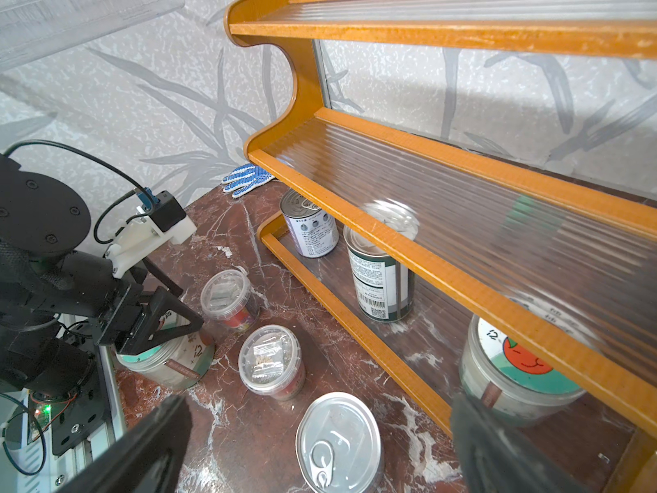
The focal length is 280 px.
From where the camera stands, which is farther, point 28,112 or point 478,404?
point 28,112

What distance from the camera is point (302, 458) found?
0.792 ft

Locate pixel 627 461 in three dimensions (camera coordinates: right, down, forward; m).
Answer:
(0.244, 0.164, 0.234)

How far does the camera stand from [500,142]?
0.547 m

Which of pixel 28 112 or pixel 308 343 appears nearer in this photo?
pixel 308 343

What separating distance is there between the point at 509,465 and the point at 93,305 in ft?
1.089

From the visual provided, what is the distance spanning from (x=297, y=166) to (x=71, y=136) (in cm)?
50.4

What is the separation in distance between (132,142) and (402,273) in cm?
63.8

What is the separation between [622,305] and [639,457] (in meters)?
0.136

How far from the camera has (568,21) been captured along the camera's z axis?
12.0 cm

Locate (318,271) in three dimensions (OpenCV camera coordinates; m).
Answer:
(-0.018, 0.038, 0.442)

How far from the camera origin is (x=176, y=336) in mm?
317

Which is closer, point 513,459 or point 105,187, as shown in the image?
point 513,459

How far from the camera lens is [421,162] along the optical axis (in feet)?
1.012

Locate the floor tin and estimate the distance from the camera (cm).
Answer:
[338, 438], 24.7 cm

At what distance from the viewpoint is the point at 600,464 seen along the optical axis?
0.808ft

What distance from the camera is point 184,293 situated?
1.563 feet

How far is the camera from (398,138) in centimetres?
34.1
